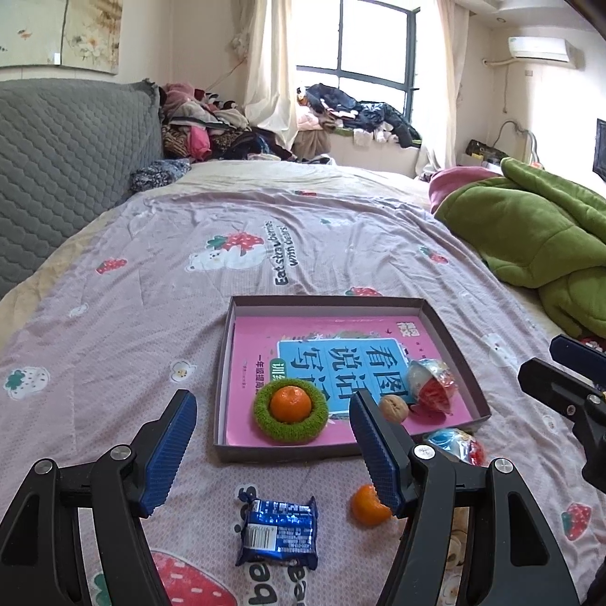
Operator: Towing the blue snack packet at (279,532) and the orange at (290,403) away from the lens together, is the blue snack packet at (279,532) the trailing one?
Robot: yes
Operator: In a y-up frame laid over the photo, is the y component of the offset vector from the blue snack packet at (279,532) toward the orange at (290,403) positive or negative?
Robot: positive
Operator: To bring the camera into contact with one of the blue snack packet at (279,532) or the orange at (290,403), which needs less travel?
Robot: the blue snack packet
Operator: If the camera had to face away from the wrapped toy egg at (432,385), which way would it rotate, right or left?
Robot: left
